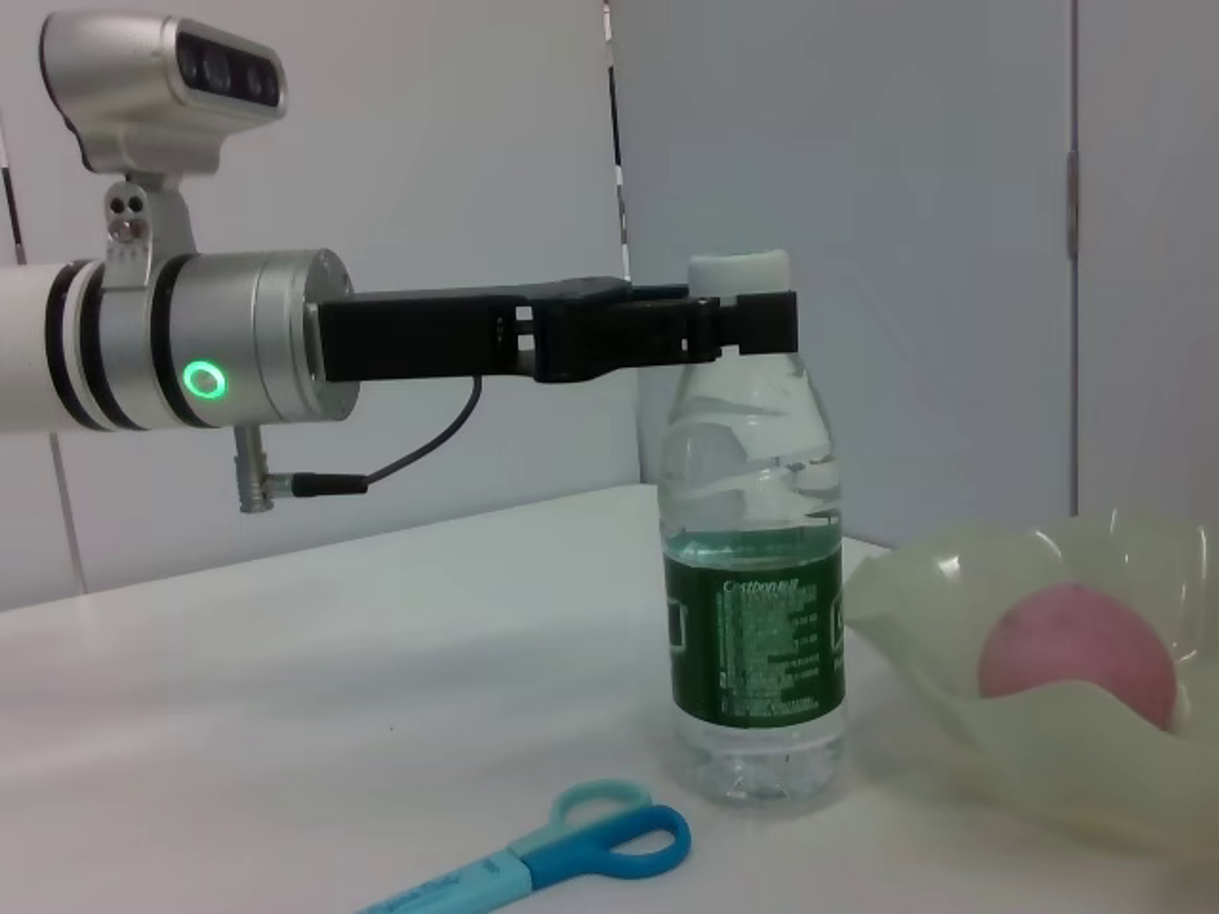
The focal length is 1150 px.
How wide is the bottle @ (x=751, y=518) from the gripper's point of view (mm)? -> 55 millimeters
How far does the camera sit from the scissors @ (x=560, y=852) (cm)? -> 34.9 centimeters
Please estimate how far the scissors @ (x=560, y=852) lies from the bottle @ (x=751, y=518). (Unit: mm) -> 116 millimeters
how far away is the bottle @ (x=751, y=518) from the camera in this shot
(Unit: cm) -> 35.7 centimeters
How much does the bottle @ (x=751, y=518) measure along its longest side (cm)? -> 14.5 centimeters
